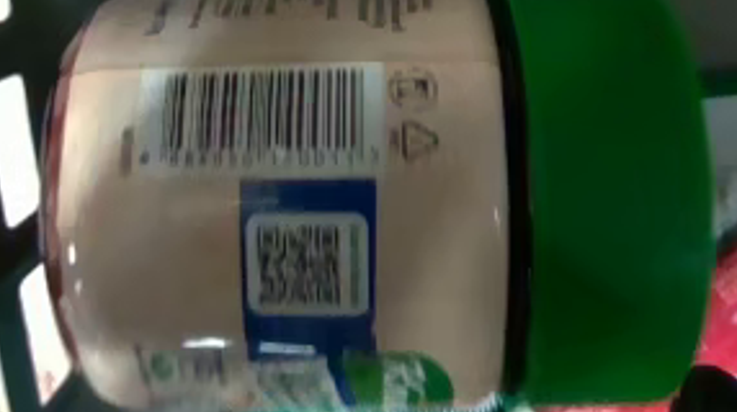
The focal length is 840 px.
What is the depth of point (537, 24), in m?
0.112
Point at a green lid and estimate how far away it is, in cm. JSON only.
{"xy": [622, 251], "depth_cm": 10.2}
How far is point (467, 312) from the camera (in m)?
0.104
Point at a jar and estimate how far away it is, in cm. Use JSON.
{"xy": [374, 207], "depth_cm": 10.2}
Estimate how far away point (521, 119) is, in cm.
10.4
